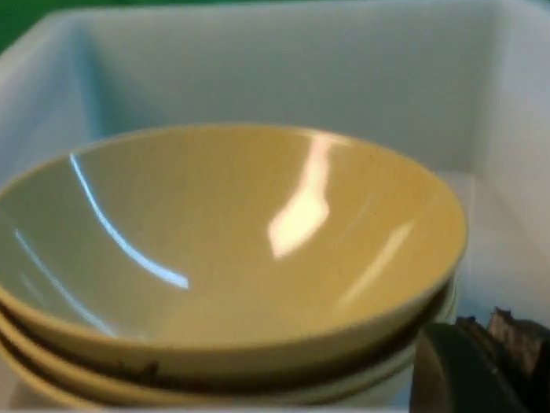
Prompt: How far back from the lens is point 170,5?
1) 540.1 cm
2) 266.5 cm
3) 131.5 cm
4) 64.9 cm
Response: 4

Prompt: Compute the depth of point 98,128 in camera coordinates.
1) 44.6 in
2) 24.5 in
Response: 2

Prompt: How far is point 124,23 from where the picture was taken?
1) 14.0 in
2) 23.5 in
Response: 2

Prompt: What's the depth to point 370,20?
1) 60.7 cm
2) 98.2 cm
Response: 1

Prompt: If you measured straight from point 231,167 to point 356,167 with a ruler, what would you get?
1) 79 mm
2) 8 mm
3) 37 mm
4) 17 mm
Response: 1

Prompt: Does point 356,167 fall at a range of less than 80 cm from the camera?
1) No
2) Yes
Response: 2

